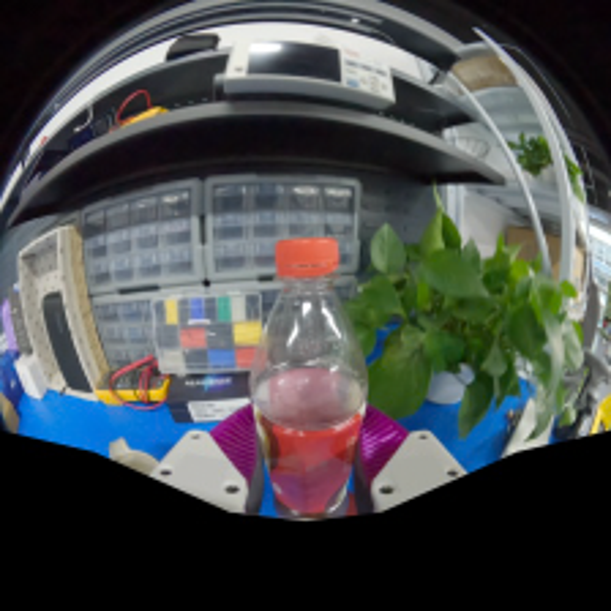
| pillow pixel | no pillow in view |
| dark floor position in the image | not in this picture |
